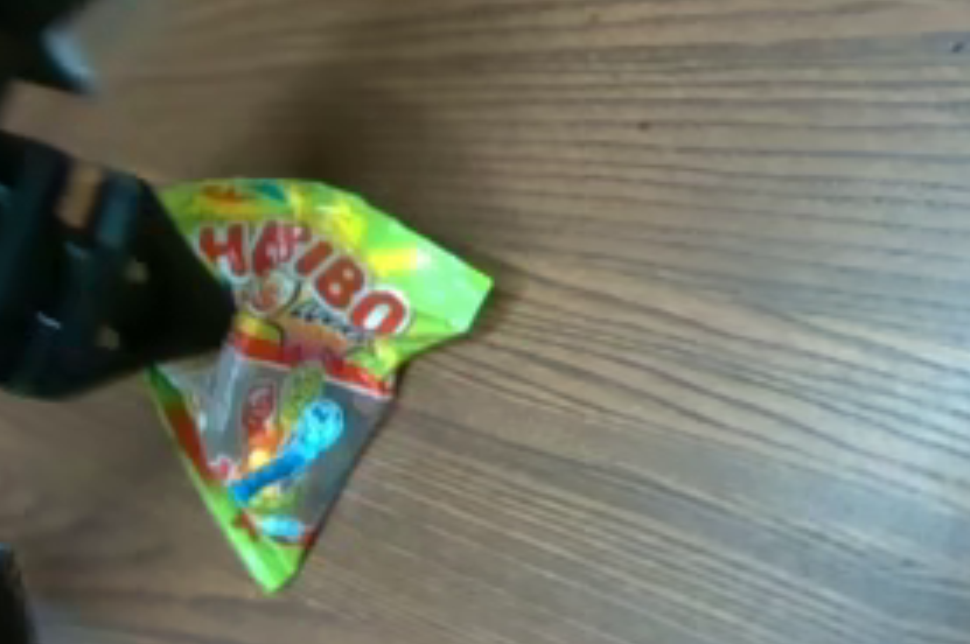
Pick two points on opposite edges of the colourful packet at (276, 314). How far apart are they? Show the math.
True span ≈ 13.5 cm
Opposite edges: (178, 453), (359, 199)
Span in the image = √((359 − 178)² + (453 − 199)²) = 312 px
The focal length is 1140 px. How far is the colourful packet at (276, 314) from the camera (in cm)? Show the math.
Distance = focal length × true span ÷ span in the image = 1140 × 13.5 ÷ 312 = 49.3 cm
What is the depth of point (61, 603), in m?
0.53
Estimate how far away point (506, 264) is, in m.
0.47
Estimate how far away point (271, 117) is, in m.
0.54
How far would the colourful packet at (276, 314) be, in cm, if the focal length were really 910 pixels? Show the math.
Distance = focal length × true span ÷ span in the image = 910 × 13.5 ÷ 312 = 39.4 cm
